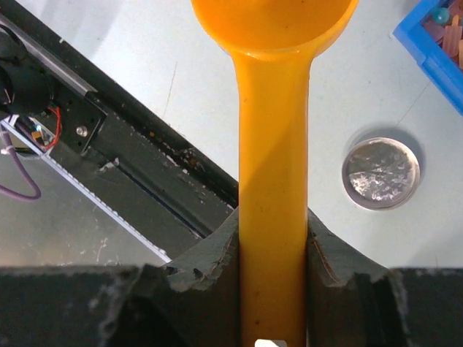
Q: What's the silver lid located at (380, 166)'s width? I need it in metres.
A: 0.087 metres.
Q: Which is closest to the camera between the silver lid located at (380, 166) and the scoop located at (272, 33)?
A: The scoop.
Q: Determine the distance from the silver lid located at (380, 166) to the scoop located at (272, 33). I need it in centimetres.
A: 30.0 centimetres.
